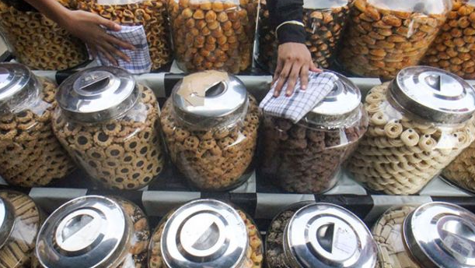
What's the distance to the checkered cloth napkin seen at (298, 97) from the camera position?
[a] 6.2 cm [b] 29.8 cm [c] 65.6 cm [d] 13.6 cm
[c]
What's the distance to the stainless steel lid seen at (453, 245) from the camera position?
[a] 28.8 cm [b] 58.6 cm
[b]
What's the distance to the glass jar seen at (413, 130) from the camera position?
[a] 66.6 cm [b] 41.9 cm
[a]
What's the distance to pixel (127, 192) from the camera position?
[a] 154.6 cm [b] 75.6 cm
[b]
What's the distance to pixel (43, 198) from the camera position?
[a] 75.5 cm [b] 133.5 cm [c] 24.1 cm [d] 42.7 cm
[a]
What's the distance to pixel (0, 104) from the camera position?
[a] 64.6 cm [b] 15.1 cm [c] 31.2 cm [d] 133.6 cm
[a]
